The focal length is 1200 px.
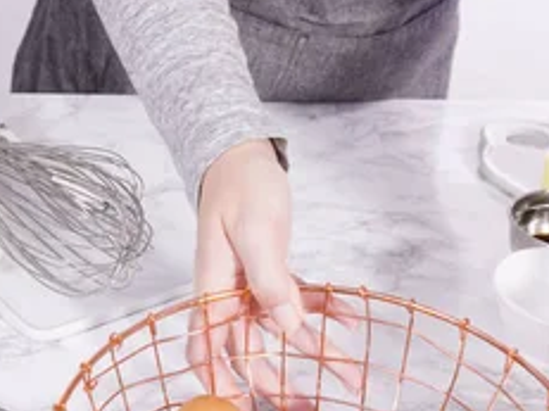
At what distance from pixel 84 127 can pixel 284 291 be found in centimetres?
40

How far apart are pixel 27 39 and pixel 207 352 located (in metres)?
0.71

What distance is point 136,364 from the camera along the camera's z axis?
0.74 meters

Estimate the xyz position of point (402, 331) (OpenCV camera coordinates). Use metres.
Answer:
(0.08, 0.08, 0.79)

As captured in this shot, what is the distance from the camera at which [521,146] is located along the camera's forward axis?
99 centimetres

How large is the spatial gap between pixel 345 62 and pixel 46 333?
47 cm

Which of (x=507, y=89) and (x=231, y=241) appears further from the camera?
(x=507, y=89)

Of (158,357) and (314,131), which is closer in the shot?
(158,357)

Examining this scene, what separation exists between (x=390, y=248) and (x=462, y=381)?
0.14 m

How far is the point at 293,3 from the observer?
1071 millimetres

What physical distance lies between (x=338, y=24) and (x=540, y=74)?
129cm

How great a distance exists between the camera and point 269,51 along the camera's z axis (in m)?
1.08

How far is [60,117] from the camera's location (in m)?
0.99

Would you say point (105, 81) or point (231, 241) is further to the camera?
point (105, 81)

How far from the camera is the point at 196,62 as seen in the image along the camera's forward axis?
0.71 meters

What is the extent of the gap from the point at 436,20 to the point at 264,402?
22.3 inches

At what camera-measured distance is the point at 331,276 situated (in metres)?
0.83

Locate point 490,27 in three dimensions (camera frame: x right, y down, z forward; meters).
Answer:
(0.39, -0.32, 2.24)

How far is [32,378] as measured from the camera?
72 cm

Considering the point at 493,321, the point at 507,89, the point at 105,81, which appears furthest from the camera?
the point at 507,89

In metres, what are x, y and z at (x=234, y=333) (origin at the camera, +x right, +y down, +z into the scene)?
(-0.02, 0.07, 0.69)

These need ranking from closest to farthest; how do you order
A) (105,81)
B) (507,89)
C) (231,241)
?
(231,241) < (105,81) < (507,89)

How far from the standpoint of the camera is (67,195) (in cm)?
87
